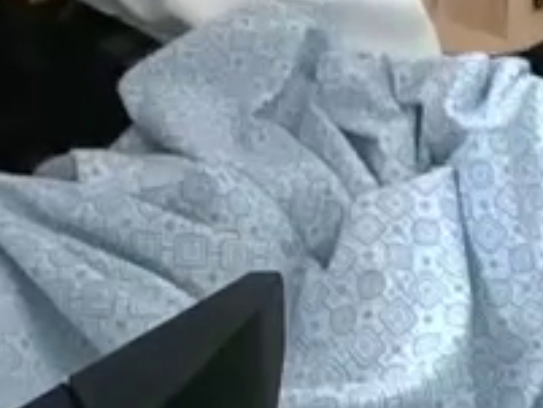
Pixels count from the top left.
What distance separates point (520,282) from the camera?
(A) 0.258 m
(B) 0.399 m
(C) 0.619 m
A

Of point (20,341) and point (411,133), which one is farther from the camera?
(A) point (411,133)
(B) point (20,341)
A

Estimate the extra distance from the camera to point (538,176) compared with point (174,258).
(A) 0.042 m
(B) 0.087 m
A

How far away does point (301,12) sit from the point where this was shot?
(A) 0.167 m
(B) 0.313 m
B

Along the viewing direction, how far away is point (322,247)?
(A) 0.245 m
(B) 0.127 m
A

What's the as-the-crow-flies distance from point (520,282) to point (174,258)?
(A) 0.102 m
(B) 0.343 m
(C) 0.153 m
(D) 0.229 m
A

